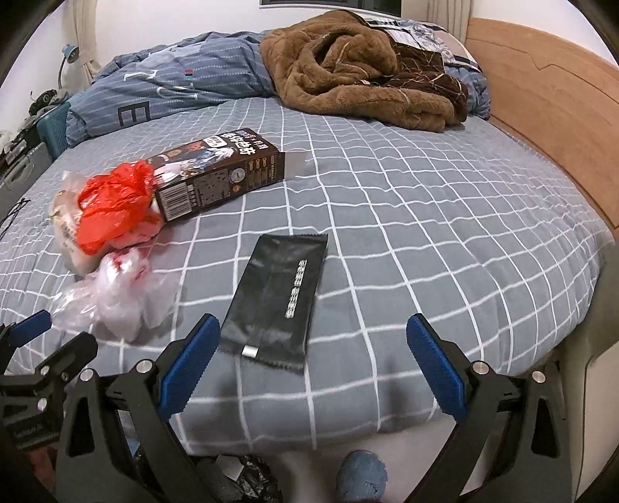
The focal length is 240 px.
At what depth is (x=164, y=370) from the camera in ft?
0.21

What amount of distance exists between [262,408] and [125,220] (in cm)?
18.0

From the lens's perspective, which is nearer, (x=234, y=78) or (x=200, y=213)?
(x=200, y=213)

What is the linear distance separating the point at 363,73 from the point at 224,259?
0.65 meters

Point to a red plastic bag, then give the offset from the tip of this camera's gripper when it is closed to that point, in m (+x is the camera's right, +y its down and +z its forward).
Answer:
[112,201], offset (-0.180, -0.081, 0.021)

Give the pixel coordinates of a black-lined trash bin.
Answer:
(231, 480)

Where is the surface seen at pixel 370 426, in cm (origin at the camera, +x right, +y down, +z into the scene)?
(4.1, 12.8, 13.7)

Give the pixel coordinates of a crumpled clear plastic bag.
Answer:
(123, 293)

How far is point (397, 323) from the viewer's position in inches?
6.64

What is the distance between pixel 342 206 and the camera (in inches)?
10.30

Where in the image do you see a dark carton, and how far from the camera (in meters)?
(217, 174), 0.225 meters

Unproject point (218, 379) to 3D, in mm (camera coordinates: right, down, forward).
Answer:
(-64, 84, 132)

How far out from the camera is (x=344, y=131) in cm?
43.2

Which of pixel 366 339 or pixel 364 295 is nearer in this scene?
pixel 366 339

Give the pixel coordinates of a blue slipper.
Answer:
(361, 480)

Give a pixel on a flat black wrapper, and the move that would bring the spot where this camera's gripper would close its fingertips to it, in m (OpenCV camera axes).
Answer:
(279, 298), offset (-0.027, -0.004, 0.039)

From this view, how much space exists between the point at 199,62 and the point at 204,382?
922 millimetres

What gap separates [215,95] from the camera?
0.64 meters

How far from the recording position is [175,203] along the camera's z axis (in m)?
0.21

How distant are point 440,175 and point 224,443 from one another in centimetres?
42.0

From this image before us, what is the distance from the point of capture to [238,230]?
22.5 cm

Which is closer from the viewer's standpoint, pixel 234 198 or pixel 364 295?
pixel 364 295

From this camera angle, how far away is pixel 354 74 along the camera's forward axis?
526 millimetres
